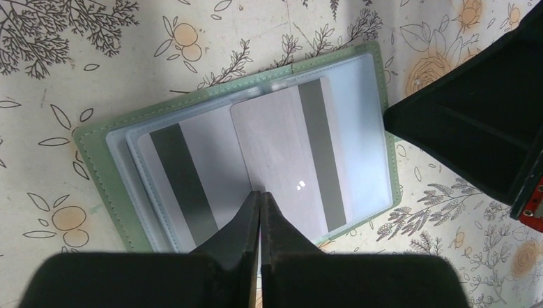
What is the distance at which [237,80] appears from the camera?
0.468 feet

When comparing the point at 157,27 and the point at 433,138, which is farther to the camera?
the point at 433,138

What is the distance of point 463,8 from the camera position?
19.3 cm

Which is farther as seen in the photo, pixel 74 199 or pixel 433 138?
pixel 433 138

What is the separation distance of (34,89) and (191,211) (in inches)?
3.11

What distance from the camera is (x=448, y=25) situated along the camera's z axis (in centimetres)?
19.1

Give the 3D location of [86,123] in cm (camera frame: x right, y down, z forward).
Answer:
(-7.8, -1.3, 12.3)

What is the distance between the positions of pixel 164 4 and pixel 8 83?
6.7cm

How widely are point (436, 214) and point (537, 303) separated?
0.701ft

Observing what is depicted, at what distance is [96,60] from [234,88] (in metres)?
0.059

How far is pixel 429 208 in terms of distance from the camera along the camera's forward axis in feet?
0.716

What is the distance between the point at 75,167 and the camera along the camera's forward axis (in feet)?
0.408

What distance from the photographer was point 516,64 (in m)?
0.117

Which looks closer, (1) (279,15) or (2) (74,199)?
(2) (74,199)

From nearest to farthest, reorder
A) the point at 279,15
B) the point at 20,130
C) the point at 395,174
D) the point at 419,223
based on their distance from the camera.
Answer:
1. the point at 20,130
2. the point at 279,15
3. the point at 395,174
4. the point at 419,223

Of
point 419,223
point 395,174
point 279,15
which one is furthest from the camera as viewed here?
point 419,223

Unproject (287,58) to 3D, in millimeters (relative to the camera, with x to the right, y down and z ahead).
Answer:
(8, -48, 153)

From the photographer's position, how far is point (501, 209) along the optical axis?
254mm

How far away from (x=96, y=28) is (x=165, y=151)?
0.182 ft

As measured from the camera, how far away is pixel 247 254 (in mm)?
75

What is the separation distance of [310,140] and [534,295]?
33.1 cm

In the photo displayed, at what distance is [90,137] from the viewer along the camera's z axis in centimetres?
12.1

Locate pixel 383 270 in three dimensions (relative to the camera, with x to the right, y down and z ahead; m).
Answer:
(0.012, 0.013, 0.033)
